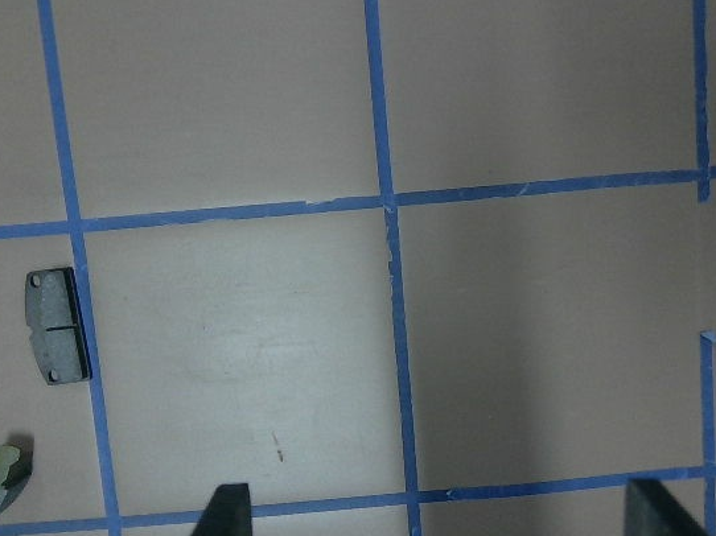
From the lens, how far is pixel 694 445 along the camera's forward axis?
478 mm

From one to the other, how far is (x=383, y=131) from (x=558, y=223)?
5.95 inches

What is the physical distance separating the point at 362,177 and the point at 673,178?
0.238m

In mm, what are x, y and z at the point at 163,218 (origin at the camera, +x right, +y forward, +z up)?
(-148, 473, 38)

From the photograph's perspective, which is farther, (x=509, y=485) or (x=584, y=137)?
(x=509, y=485)

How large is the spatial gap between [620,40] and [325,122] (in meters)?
0.229

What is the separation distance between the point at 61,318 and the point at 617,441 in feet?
1.456

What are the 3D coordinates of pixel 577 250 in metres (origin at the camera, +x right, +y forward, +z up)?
(0.170, 0.465, 0.014)

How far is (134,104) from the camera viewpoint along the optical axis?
465 mm

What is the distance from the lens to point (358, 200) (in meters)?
0.467

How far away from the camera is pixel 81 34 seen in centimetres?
46.1

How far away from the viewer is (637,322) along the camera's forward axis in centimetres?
46.9

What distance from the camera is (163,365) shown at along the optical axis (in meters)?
0.485

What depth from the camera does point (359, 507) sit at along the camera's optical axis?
1.610 ft

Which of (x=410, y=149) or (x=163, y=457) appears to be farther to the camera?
(x=163, y=457)

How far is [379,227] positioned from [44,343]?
27.0 centimetres

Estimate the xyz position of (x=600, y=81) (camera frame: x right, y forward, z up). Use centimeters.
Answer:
(18.2, 45.2, 14.1)

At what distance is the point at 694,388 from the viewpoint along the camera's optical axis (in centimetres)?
47.4

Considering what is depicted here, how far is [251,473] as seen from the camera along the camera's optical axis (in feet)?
1.614

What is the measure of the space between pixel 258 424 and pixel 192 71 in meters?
0.275
